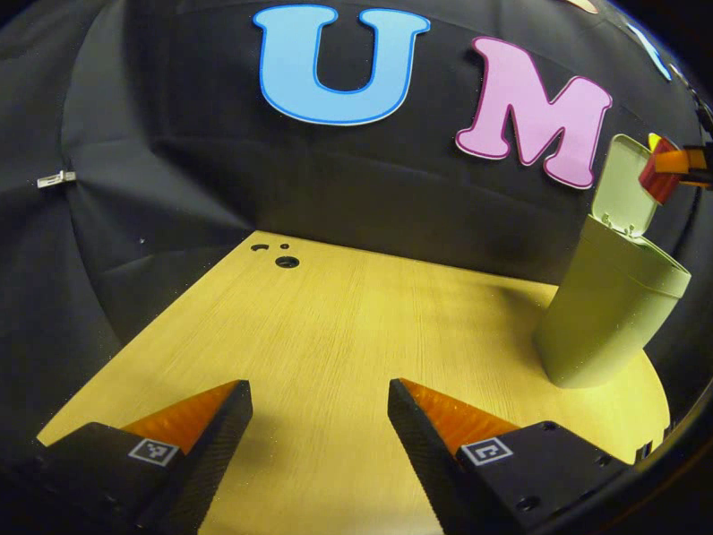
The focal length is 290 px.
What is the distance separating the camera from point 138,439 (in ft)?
0.20

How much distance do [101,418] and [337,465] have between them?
28.6 cm

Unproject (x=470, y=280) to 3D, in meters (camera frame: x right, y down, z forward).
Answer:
(0.302, 0.041, 0.716)

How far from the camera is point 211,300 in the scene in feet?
1.52

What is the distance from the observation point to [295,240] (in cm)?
76.8

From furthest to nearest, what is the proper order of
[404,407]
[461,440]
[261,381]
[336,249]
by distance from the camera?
[336,249]
[261,381]
[404,407]
[461,440]

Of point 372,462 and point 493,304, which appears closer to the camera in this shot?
point 372,462

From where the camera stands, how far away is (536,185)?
53.0 centimetres

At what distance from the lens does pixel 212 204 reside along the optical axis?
2.095 ft

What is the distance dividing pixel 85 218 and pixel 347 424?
2.376ft

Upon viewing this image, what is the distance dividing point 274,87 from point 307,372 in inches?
22.86

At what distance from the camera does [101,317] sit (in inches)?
20.79

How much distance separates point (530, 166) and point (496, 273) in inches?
13.28

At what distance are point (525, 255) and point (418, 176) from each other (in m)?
0.37

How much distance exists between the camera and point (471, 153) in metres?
0.51

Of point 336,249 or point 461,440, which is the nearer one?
point 461,440

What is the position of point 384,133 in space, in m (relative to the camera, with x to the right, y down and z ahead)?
(0.064, -0.296, 0.511)

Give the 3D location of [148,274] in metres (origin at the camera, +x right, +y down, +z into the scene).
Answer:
(-0.552, 0.026, 0.621)

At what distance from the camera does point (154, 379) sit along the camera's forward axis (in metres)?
0.28

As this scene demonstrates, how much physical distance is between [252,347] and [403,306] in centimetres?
30.6

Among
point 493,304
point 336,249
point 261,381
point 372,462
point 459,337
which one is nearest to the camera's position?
point 372,462

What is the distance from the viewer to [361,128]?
0.51m

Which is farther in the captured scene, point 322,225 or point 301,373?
point 322,225
